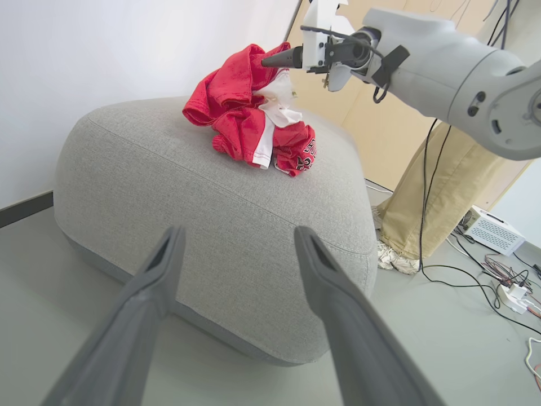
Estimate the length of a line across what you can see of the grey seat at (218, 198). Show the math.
Physical span ~ 54.4 cm
Opposite edges: (80, 119), (371, 286)
Apparent span = sqrt((371 - 80)**2 + (286 - 119)**2) = 336 px
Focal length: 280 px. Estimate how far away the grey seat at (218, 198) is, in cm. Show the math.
Distance from the camera = focal length * physical span / apparent span = 280 * 54.4 / 336 = 45.3 cm
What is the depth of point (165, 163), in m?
0.42
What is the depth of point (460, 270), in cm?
138.3
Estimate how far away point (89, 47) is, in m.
0.61
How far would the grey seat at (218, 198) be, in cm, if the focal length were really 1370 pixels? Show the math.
Distance from the camera = focal length * physical span / apparent span = 1370 * 54.4 / 336 = 221.8 cm
